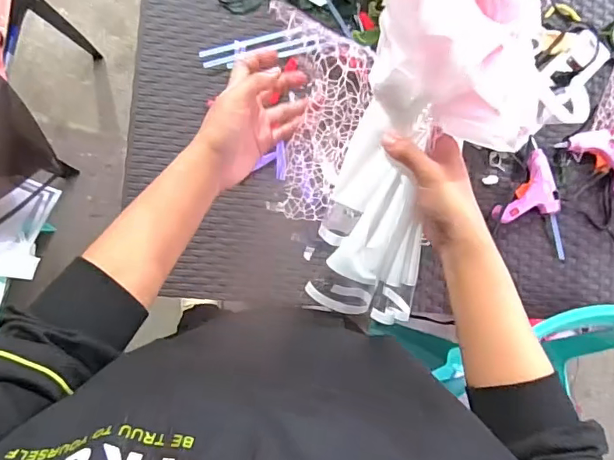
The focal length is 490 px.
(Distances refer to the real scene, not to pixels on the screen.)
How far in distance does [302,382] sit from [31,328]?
19.9 centimetres

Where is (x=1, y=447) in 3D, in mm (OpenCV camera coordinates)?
(-146, 104, 233)

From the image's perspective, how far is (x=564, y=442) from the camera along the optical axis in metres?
0.360

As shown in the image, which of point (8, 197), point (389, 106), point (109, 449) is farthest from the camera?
point (8, 197)

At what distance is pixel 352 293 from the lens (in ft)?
1.617

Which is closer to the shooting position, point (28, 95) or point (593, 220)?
point (593, 220)

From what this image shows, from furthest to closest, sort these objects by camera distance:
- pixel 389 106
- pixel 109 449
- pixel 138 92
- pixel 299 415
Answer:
1. pixel 138 92
2. pixel 389 106
3. pixel 299 415
4. pixel 109 449

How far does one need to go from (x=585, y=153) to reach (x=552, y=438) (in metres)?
0.566

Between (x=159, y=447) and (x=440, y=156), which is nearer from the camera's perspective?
(x=159, y=447)

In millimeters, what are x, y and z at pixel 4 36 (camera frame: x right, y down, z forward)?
(-593, -379, 946)

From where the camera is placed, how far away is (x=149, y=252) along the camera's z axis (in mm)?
404

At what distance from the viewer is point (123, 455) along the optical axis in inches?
8.39

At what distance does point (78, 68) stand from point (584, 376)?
1.790m

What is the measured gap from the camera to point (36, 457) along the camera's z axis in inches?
8.93

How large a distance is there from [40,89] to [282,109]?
3.756ft

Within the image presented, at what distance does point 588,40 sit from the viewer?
774mm

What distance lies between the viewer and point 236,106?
424 mm

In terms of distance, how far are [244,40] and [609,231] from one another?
655 mm

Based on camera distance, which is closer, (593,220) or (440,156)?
(440,156)

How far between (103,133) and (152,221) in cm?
118.5

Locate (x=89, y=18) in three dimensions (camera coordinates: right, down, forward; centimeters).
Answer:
(-63.6, -61.8, 141.0)

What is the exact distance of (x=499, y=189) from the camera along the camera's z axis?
0.783 metres

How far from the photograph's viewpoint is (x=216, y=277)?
73.4 centimetres
